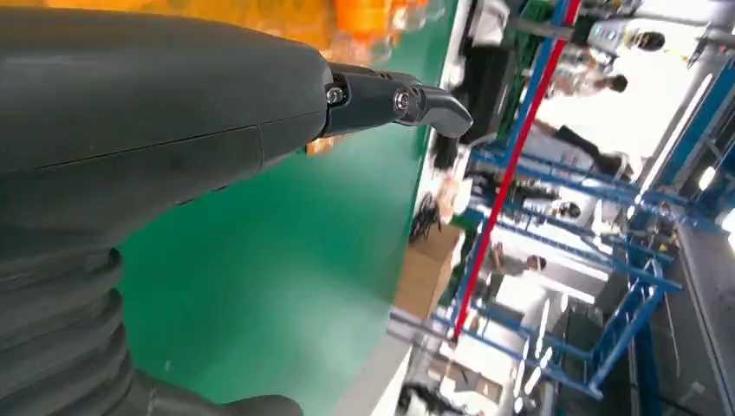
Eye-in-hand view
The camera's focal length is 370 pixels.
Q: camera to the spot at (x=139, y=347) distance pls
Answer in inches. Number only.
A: 12.1
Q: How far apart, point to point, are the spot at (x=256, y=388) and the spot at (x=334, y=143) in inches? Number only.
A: 14.1
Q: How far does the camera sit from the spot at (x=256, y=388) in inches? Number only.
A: 20.4
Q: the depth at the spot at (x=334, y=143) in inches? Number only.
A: 18.7
